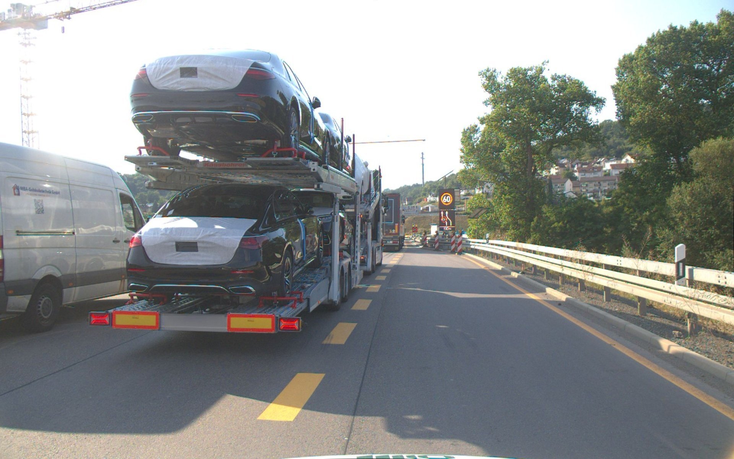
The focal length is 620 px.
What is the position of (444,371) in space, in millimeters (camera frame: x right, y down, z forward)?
(765, 1480, 6597)

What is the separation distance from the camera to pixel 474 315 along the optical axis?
1067cm

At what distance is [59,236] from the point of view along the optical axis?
9.31 meters

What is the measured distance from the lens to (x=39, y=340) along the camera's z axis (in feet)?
27.1

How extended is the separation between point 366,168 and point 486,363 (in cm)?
1473

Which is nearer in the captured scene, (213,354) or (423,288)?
(213,354)

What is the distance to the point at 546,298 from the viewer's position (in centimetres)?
1320

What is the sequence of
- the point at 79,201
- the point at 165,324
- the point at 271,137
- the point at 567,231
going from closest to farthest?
the point at 165,324 → the point at 271,137 → the point at 79,201 → the point at 567,231

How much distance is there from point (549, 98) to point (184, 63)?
244ft

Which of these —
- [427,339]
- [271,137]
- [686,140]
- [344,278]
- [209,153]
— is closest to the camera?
[271,137]

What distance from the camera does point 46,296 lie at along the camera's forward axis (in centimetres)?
900

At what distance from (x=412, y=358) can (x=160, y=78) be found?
4130 millimetres

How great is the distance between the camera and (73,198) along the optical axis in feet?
32.2

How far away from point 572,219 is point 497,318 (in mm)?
70222

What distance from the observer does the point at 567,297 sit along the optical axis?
12707 millimetres

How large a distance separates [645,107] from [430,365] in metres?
70.2

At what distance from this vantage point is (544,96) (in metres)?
79.5

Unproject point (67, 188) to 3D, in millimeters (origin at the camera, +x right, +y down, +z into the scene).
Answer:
(-4809, -560, 9726)

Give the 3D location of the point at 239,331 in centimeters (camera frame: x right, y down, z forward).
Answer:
(-148, 112, 687)

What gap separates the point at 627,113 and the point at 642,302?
68.1 meters

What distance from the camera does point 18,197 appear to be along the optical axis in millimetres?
8446

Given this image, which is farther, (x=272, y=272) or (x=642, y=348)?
(x=642, y=348)

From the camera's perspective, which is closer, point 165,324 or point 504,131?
point 165,324
